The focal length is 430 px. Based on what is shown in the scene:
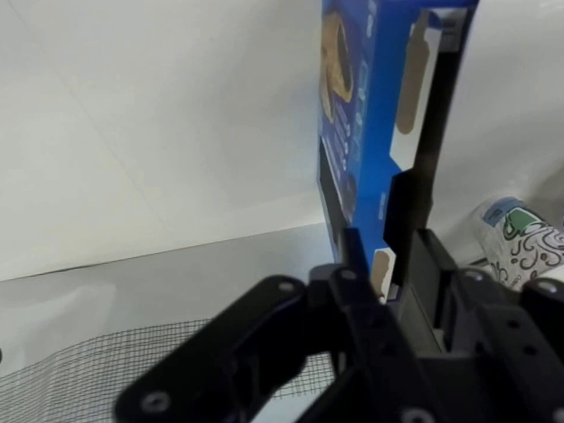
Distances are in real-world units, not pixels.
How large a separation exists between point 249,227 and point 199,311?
0.096 metres

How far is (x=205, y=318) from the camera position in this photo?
351 mm

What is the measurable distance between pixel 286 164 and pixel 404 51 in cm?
21.0

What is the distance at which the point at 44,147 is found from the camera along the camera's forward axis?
33.3cm

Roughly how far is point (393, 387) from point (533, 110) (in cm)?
38.0

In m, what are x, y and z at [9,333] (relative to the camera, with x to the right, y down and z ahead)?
(-0.234, 0.105, 0.387)

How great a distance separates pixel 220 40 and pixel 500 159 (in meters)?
0.282

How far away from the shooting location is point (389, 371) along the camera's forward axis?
0.079m

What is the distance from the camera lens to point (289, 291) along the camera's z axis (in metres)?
0.117

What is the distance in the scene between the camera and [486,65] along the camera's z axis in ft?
1.104

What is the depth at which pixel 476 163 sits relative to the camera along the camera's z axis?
0.403 meters

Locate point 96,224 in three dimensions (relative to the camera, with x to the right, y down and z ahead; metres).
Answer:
(-0.162, 0.012, 0.388)

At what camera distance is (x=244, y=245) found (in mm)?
412

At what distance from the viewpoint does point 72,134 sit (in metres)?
0.330

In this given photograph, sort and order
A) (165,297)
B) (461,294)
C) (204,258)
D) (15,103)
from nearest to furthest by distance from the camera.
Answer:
1. (461,294)
2. (15,103)
3. (165,297)
4. (204,258)

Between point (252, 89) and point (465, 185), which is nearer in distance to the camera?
point (252, 89)

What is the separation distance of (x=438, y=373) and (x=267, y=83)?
0.271 metres

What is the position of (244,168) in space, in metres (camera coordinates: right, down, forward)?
(-0.032, -0.036, 0.370)

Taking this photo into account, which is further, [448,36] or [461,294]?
[448,36]

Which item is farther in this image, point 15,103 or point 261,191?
point 261,191

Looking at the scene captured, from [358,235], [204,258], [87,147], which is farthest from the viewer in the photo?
[204,258]

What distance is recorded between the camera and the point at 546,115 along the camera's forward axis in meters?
0.377

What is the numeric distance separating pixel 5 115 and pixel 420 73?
0.943ft
